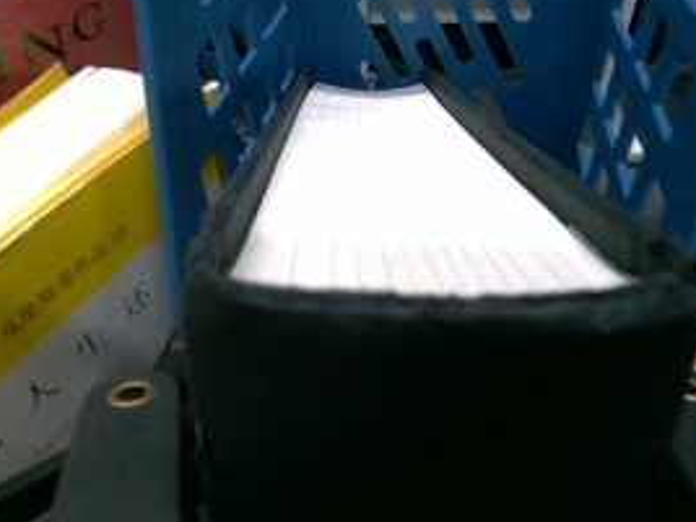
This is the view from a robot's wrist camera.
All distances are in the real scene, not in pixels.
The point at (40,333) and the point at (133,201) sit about 0.027 m from each other.
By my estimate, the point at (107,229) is 0.098 m from the camera.
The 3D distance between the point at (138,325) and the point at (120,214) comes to 0.027 m.
